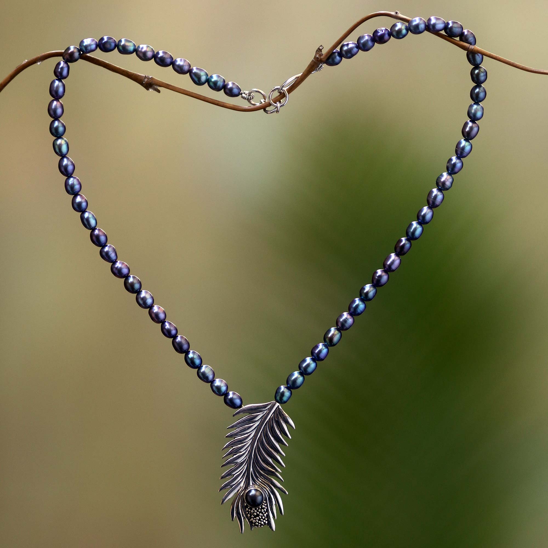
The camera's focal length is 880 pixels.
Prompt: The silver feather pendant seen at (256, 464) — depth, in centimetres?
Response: 33.3

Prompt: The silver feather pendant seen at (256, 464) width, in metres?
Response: 0.023

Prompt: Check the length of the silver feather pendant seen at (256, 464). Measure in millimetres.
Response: 49

